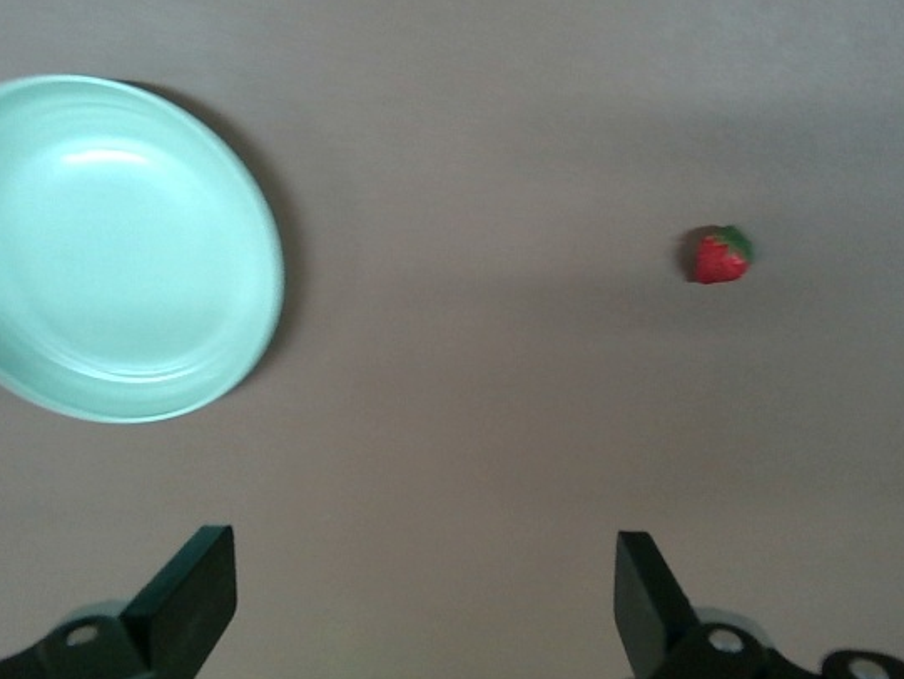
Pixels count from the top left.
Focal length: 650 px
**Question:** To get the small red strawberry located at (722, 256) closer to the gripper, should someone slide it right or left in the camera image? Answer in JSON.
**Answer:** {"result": "left"}

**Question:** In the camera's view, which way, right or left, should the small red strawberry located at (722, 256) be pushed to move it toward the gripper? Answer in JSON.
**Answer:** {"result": "left"}

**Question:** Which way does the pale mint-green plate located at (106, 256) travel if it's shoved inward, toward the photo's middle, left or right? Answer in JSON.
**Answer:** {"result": "right"}

